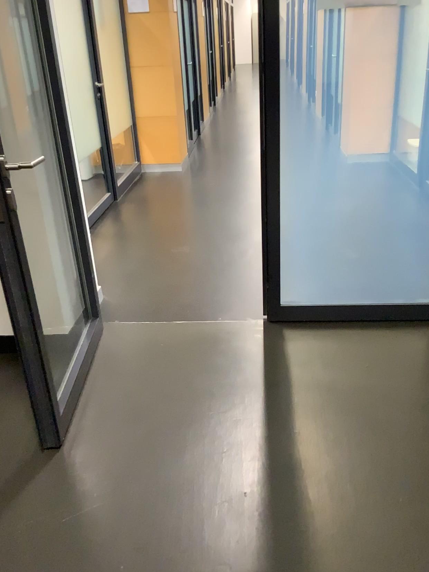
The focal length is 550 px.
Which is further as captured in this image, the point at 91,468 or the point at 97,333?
the point at 97,333

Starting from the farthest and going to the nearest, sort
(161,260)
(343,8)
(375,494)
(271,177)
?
(161,260) > (271,177) > (343,8) > (375,494)

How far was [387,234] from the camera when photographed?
2583 millimetres

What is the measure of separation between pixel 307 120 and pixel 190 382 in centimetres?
126

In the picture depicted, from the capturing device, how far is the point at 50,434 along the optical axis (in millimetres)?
2016

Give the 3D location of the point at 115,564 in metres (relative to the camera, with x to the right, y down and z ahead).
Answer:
(-0.28, 0.80, 1.60)

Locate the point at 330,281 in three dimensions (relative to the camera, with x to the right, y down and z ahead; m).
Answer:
(0.58, -0.02, 2.72)

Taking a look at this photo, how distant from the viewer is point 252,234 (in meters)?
4.04

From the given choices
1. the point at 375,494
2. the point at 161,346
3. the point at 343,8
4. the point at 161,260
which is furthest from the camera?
the point at 161,260

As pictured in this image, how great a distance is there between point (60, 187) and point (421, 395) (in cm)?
177

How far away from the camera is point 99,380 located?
2.44m

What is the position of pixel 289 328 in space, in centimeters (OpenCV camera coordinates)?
(38, 21, 276)

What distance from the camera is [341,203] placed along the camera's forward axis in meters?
2.54

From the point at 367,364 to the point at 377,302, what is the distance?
0.44 meters

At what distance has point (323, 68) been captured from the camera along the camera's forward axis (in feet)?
7.55

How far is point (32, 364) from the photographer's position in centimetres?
190

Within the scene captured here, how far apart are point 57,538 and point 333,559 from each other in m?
0.82

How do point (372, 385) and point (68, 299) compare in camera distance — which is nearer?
point (372, 385)

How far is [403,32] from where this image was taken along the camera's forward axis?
2212mm

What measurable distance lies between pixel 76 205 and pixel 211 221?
190cm

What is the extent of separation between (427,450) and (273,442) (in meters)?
0.54

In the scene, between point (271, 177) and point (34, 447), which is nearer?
point (34, 447)

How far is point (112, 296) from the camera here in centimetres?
317
